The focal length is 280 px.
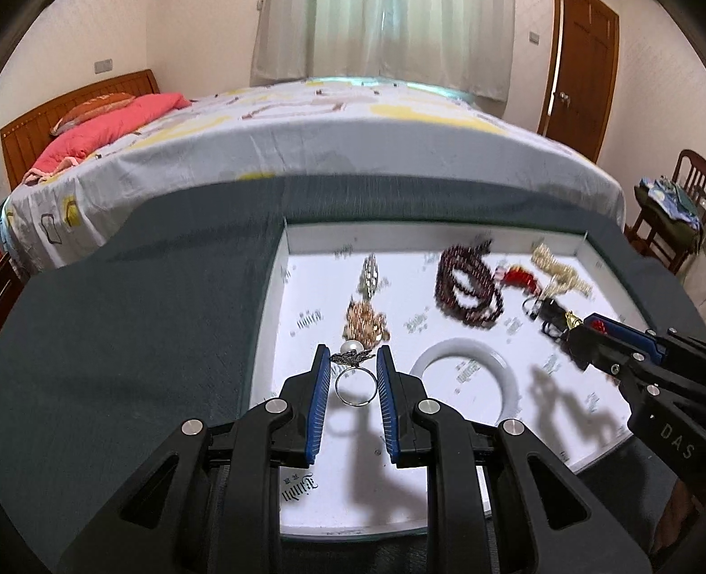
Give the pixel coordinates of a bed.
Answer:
(309, 131)

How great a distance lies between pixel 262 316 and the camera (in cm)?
15.2

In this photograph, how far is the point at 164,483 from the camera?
0.044m

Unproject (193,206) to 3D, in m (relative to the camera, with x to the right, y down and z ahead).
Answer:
(-0.223, -0.112, 0.329)

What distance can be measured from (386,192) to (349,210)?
0.074 metres

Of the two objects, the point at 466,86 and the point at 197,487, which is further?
the point at 466,86

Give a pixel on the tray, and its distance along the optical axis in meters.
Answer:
(282, 266), 0.204 meters

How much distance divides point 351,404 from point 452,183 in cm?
36.9

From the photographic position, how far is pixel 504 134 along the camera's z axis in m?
0.384

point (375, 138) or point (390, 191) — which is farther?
point (375, 138)

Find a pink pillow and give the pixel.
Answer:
(107, 126)

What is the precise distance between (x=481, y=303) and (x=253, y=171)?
392mm

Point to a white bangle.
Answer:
(507,373)

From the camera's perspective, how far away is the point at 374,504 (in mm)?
102

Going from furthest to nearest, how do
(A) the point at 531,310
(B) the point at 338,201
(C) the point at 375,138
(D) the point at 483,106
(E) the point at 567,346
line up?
(D) the point at 483,106 > (C) the point at 375,138 > (B) the point at 338,201 > (A) the point at 531,310 > (E) the point at 567,346

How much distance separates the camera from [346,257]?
230mm

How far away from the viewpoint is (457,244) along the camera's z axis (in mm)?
233

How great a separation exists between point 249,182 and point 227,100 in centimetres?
89.6

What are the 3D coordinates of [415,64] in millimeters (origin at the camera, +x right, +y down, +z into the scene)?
(371, -1336, 1229)

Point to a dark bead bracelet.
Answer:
[466,284]

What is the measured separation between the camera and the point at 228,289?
20.4 centimetres

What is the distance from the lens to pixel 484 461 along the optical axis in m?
0.062

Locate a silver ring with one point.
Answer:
(354, 387)
